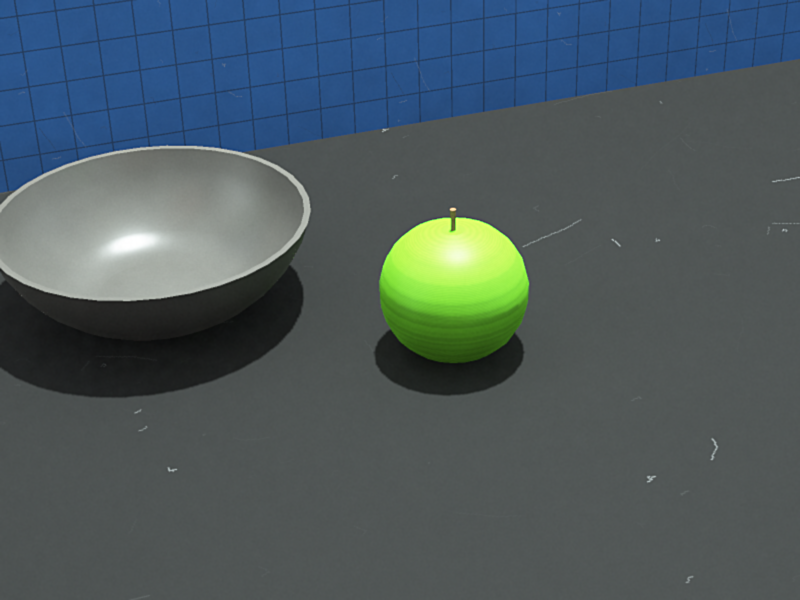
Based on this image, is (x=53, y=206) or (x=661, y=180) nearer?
(x=53, y=206)

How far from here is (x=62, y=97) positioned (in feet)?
3.486

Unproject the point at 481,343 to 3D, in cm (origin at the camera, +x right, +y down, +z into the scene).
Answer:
(3.5, 1.9, 67.8)

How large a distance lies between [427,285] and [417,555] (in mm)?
128

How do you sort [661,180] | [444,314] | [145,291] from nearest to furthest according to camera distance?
[444,314], [145,291], [661,180]

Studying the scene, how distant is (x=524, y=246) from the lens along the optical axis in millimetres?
792

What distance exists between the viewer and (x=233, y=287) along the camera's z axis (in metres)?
0.685

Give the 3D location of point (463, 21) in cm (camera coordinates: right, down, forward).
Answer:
(4.6, -20.2, 113.1)

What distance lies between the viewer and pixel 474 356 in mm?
686

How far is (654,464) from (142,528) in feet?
0.681

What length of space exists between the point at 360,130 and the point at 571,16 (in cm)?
17.8

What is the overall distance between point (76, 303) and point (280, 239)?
0.121 metres

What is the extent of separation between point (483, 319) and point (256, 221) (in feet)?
0.526

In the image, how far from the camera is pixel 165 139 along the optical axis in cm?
110.2

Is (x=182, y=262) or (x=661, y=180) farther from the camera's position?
(x=661, y=180)

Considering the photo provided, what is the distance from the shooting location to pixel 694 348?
0.709m

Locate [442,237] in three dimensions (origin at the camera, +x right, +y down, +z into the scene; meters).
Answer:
(0.018, -0.027, 0.678)

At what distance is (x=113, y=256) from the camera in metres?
0.783

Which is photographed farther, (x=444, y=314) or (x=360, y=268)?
(x=360, y=268)

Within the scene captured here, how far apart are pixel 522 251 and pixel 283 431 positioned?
18.6cm

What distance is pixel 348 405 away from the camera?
26.70 inches

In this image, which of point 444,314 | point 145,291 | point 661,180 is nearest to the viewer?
point 444,314

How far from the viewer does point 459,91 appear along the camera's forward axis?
3.800ft
